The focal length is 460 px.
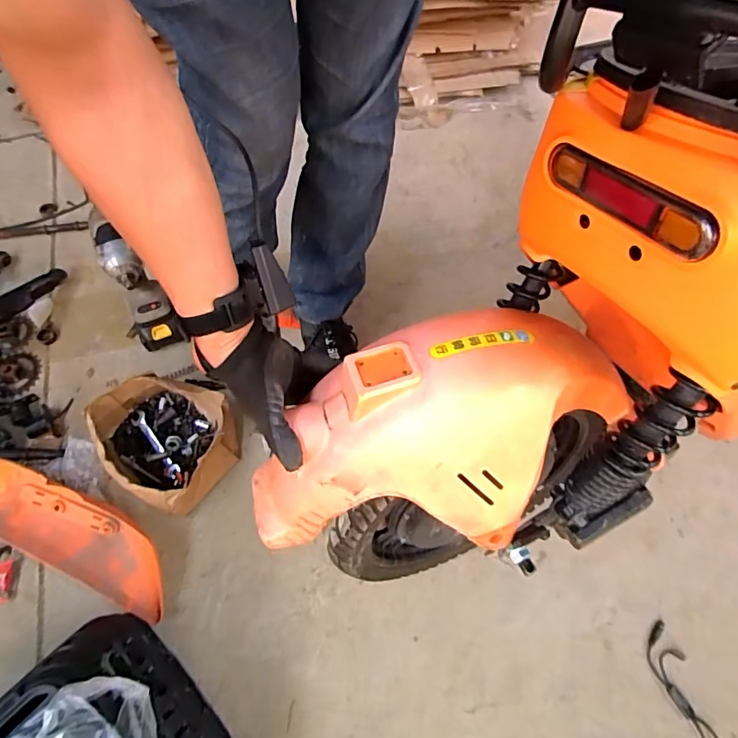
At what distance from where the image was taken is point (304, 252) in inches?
27.90

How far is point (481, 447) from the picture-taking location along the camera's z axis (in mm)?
433

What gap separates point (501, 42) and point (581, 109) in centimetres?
112.9

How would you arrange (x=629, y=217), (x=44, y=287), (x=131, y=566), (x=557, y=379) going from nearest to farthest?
(x=629, y=217) < (x=557, y=379) < (x=131, y=566) < (x=44, y=287)

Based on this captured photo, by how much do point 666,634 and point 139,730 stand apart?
0.71 m

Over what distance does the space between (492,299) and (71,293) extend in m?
0.84

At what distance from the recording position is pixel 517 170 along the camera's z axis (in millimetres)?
1145

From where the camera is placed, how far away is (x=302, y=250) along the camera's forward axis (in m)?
0.71

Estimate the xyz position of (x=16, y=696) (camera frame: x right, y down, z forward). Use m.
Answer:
(-0.350, 0.319, 0.473)

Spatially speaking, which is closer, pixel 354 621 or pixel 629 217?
pixel 629 217

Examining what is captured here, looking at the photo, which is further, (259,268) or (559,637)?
(559,637)

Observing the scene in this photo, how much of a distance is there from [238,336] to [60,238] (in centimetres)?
78.4

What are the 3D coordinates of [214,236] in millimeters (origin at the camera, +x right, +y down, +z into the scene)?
(-124, -108, 353)

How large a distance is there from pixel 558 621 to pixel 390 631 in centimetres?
24.7

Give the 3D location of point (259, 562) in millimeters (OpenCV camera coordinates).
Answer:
(-167, 283, 716)

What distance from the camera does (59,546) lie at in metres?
0.69

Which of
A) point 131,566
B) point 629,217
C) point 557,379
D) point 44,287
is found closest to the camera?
point 629,217

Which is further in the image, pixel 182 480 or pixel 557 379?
pixel 182 480

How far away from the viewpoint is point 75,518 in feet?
2.27

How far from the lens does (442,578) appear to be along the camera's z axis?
736 mm

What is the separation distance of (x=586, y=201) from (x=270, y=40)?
31.5 centimetres

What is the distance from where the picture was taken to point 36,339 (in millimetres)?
823

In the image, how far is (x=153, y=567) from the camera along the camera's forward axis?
672mm
